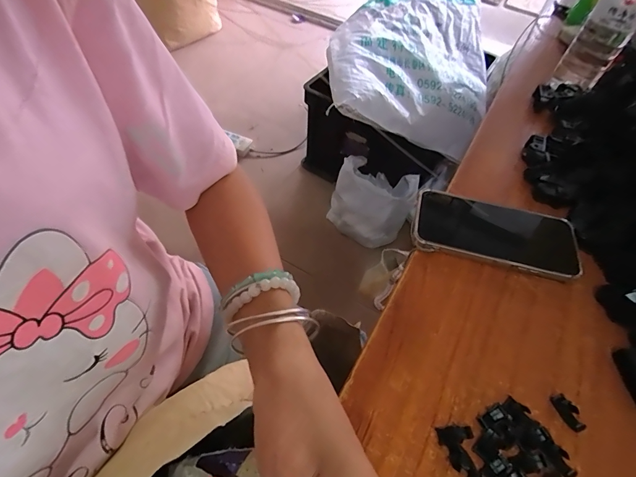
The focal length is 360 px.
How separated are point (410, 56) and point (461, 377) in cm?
75.0

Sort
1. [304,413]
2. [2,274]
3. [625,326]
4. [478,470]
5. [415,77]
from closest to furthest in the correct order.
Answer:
[2,274] < [304,413] < [478,470] < [625,326] < [415,77]

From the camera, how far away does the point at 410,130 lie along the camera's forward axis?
0.783 m

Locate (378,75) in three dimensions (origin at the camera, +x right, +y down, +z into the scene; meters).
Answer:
(0.133, -0.357, 0.782)

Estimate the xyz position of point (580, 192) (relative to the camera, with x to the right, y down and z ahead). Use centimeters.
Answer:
(29.4, -5.2, 39.9)

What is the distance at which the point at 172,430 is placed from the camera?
0.264 m

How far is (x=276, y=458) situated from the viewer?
0.157 meters

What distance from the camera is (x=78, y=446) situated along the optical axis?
0.240m

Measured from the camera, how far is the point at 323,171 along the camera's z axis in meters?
1.220

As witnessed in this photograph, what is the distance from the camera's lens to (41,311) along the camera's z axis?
16.3 centimetres

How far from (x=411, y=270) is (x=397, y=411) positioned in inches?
5.11

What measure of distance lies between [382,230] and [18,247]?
945 mm

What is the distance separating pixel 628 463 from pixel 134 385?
1.227 feet

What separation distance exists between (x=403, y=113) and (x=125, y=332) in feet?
2.328

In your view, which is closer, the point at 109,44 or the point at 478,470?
the point at 109,44

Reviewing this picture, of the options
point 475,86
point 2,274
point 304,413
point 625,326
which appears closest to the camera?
point 2,274

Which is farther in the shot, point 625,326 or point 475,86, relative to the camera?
point 475,86

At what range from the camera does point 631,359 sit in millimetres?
295

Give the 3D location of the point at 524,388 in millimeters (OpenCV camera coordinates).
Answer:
(170, 124, 295)

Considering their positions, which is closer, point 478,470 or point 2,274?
point 2,274

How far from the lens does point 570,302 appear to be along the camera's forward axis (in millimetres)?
343

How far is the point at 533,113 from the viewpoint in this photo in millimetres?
524

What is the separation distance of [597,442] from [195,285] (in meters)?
0.412
